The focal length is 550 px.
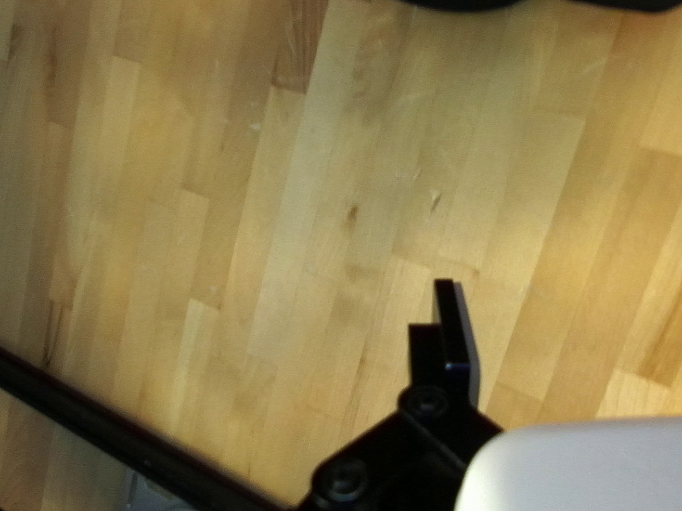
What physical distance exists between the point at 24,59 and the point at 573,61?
1.386 ft

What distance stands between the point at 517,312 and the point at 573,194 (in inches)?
2.82

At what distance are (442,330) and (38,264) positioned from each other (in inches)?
17.86

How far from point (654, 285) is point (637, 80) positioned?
0.104 m

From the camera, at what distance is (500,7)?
29.1 centimetres

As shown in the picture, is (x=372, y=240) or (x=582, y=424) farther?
(x=372, y=240)

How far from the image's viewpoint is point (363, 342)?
0.346 meters

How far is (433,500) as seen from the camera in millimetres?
106

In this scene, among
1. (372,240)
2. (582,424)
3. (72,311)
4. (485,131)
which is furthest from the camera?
(72,311)

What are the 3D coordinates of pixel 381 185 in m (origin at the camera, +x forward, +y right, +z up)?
(0.332, 0.025, 0.043)

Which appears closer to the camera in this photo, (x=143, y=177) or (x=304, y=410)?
(x=304, y=410)

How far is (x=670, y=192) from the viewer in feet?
0.849

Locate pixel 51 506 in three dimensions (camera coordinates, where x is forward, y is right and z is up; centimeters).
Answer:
(50.4, -25.3, -22.1)

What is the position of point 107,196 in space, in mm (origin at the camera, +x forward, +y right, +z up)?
(438, -177, 45)

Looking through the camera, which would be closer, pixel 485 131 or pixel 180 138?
pixel 485 131

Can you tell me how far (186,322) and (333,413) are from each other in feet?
0.431

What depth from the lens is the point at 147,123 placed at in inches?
16.25

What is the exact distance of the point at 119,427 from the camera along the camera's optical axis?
43.7 centimetres

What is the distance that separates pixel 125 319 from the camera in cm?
44.1

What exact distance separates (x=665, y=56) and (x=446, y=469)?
25.3cm

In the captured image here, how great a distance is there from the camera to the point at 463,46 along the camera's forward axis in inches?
11.87

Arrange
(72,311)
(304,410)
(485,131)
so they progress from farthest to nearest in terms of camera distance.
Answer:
(72,311) → (304,410) → (485,131)

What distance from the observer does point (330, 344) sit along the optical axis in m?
0.358
